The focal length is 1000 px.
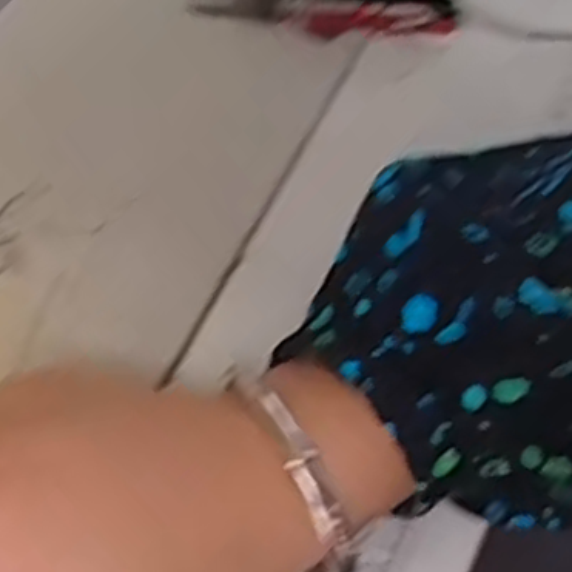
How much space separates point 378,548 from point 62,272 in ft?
0.468

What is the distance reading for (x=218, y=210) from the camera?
36.3 centimetres

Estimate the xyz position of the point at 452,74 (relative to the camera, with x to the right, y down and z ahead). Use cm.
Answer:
(6.5, -8.3, 39.4)

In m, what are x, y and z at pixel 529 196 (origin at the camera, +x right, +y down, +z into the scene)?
(0.076, -0.028, 0.318)

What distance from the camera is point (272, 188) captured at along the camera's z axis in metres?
0.367

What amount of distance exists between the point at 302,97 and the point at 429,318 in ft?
0.479

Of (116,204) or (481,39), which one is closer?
(116,204)

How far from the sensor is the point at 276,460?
254mm

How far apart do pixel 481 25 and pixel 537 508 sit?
0.632ft

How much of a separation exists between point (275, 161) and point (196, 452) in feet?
0.503

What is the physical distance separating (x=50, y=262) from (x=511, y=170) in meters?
0.166

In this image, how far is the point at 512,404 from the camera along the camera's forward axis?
0.269 meters

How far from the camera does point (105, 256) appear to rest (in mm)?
355

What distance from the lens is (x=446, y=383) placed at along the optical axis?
0.865ft

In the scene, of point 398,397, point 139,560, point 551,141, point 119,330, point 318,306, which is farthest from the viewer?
point 551,141

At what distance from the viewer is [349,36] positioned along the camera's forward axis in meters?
0.401

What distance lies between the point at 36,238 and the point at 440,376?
163 mm

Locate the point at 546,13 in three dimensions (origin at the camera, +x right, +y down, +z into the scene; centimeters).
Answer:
(10.9, -11.5, 42.8)

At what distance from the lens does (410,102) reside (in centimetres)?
38.5

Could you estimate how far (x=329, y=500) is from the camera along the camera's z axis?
0.843 ft

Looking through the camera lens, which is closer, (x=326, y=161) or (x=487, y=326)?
(x=487, y=326)

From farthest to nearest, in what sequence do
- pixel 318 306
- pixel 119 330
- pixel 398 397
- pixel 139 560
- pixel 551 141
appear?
pixel 551 141
pixel 119 330
pixel 318 306
pixel 398 397
pixel 139 560

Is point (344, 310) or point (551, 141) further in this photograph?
point (551, 141)
